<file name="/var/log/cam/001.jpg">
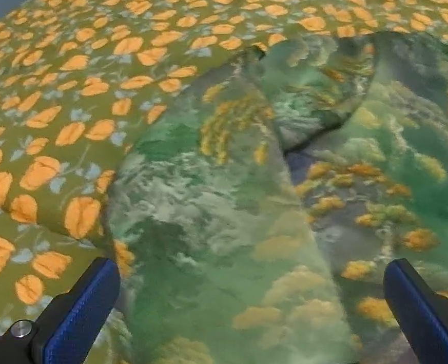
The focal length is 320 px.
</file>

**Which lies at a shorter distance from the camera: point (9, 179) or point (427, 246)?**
Point (427, 246)

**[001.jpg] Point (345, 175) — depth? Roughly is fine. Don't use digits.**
Twenty-five centimetres

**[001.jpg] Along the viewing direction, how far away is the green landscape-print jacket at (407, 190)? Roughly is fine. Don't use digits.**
Twenty-three centimetres

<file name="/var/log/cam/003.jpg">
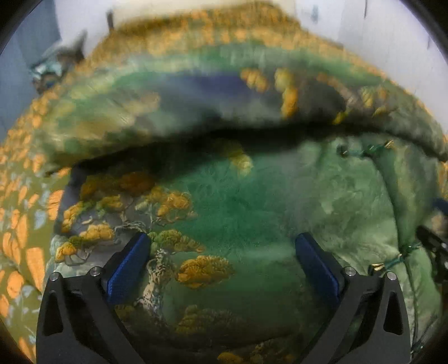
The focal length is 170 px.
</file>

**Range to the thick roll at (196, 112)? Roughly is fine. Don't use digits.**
Eight centimetres

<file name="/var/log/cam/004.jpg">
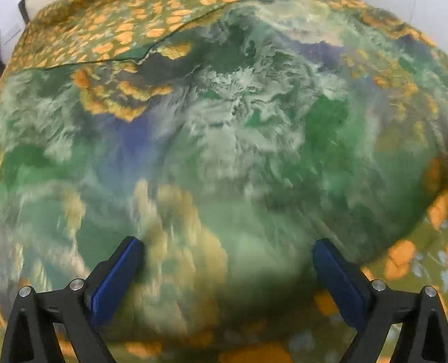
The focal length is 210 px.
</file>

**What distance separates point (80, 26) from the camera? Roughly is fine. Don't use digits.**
Fifty-two centimetres

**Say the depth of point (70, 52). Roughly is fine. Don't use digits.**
Thirty-eight centimetres

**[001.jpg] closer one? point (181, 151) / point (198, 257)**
Point (198, 257)

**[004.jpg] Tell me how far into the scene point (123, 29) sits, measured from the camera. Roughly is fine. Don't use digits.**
Thirty-nine centimetres

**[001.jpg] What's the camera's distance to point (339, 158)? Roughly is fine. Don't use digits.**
Twenty-six centimetres

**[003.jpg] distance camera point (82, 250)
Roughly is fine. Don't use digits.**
Nine centimetres

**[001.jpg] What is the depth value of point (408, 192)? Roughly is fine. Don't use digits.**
Twenty-three centimetres

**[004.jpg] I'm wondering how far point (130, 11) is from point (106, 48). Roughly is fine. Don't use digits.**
Thirty-three centimetres

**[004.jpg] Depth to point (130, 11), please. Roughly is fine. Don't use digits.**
Forty-nine centimetres

